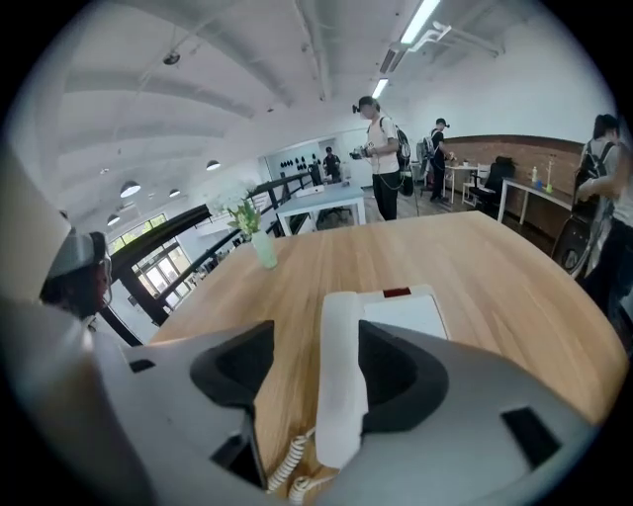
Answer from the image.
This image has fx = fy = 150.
Hey, which is nearer the camera, the spot at pixel x=334, y=198 or the spot at pixel x=339, y=112?
Answer:
the spot at pixel x=334, y=198
More than 0.51 m between the camera and the spot at pixel x=388, y=147?
Answer:
yep
Give me the depth of the spot at pixel x=432, y=271. In meters, please. No need to be exact.
Answer:
0.3 m
